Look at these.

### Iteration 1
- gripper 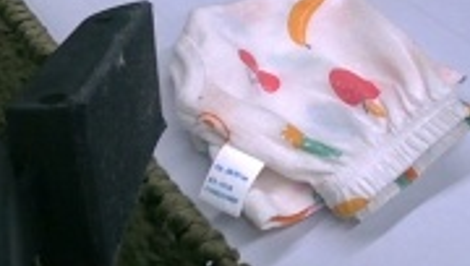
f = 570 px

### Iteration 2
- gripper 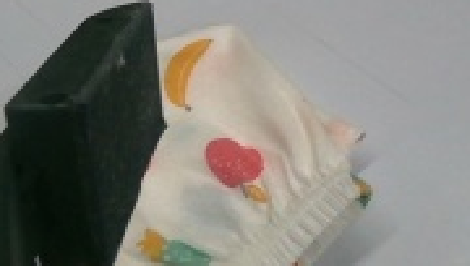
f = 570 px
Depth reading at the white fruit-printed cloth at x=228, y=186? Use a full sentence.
From the viewpoint of this photo, the white fruit-printed cloth at x=228, y=186 is 0.256 metres away.

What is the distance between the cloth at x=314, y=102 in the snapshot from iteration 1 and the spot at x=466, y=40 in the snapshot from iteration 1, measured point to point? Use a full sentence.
The distance of the cloth at x=314, y=102 in the snapshot from iteration 1 from the spot at x=466, y=40 in the snapshot from iteration 1 is about 0.137 metres.

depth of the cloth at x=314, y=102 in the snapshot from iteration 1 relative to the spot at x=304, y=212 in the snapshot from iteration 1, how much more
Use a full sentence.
Subtracting the depth of the spot at x=304, y=212 in the snapshot from iteration 1 from that of the cloth at x=314, y=102 in the snapshot from iteration 1 gives 0.038 metres.

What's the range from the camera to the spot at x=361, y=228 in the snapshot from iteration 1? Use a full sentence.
The camera is separated from the spot at x=361, y=228 in the snapshot from iteration 1 by 0.258 metres.

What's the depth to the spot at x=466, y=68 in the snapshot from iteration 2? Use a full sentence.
The depth at the spot at x=466, y=68 in the snapshot from iteration 2 is 0.340 metres.

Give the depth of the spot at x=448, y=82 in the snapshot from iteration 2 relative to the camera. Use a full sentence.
The distance from the camera to the spot at x=448, y=82 in the snapshot from iteration 2 comes out to 0.331 metres.

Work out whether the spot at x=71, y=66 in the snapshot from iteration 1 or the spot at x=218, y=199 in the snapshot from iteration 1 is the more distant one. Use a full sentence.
When the spot at x=71, y=66 in the snapshot from iteration 1 and the spot at x=218, y=199 in the snapshot from iteration 1 are compared by camera distance, the farther is the spot at x=218, y=199 in the snapshot from iteration 1.

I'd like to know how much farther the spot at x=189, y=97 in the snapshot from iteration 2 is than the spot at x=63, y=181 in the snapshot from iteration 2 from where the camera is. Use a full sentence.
Along the depth axis, the spot at x=189, y=97 in the snapshot from iteration 2 lies beyond the spot at x=63, y=181 in the snapshot from iteration 2 by 0.221 metres.

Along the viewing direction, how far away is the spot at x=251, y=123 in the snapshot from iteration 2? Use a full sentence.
Looking through the camera, the spot at x=251, y=123 in the snapshot from iteration 2 is about 0.283 metres away.

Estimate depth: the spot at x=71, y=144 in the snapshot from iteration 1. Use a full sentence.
The distance from the camera to the spot at x=71, y=144 in the snapshot from iteration 1 is 0.076 metres.

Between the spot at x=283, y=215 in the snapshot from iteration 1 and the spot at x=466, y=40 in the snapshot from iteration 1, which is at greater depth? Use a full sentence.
Checking the spot at x=283, y=215 in the snapshot from iteration 1 against the spot at x=466, y=40 in the snapshot from iteration 1, the farther from the camera turns out to be the spot at x=466, y=40 in the snapshot from iteration 1.

